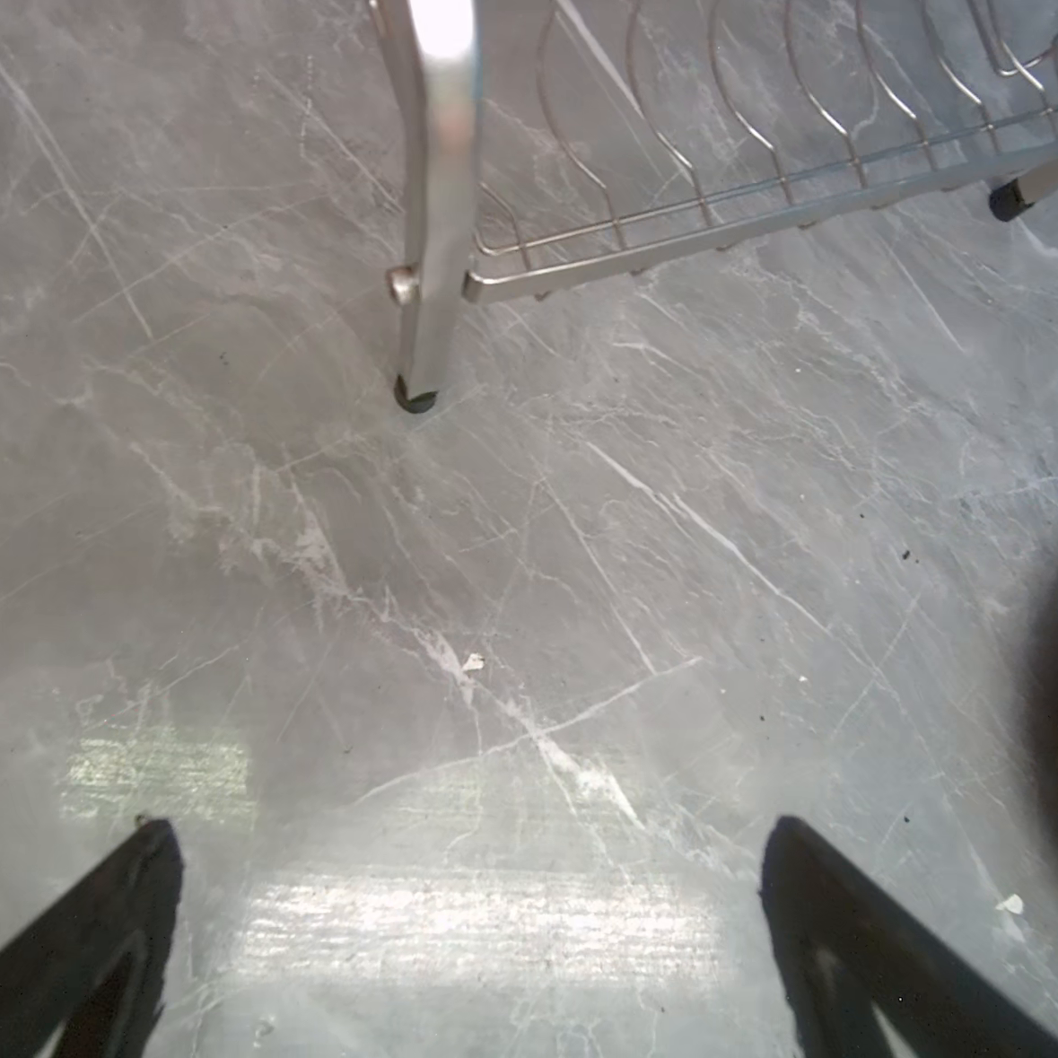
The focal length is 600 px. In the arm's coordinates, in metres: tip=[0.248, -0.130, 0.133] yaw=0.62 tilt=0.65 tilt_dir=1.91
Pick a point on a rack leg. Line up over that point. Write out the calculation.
Rack leg: pixel (440, 55)
Spot straight below the gripper: (396, 723)
Gap right in the image ≈ -0.008 m (measured in the arm's xy plane; from this camera angle, the point appears right of the landing spot)
Gap up in the image ≈ 0.118 m
Image right, in the arm's axes = (cos(yaw), sin(yaw)) = (cos(0.62), sin(0.62)) = (0.814, 0.581)
Image up, in the arm's axes = (-sin(yaw), cos(yaw)) = (-0.581, 0.814)
Move = gap right × image right + gap up × image up = -0.008 × (0.814, 0.581) + 0.118 × (-0.581, 0.814) = (-0.075, 0.091) m
Target = tip + move = (0.248, -0.130) + (-0.075, 0.091) = (0.173, -0.039) m
Distance to move = √((-0.075)² + 0.091²) = 0.118 m
Lined up to begin with (within 0.02 m)? 0.118 ≥ 0.02, so no
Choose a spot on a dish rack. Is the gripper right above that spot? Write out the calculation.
Dish rack: pixel (960, 122)
Spot straight below the gripper: (396, 723)
Gap right in the image ≈ 0.275 m
Gap up in the image ≈ 0.260 m
Image right, in the arm's axes = (cos(yaw), sin(yaw)) = (cos(0.62), sin(0.62)) = (0.814, 0.581)
Image up, in the arm's axes = (-sin(yaw), cos(yaw)) = (-0.581, 0.814)
Move = gap right × image right + gap up × image up = 0.275 × (0.814, 0.581) + 0.260 × (-0.581, 0.814) = (0.073, 0.371) m
Target = tip + move = (0.248, -0.130) + (0.073, 0.371) = (0.321, 0.241) m
Distance to move = √(0.073² + 0.371²) = 0.378 m
Lined up (within 0.02 m)? 0.378 ≥ 0.02, so no
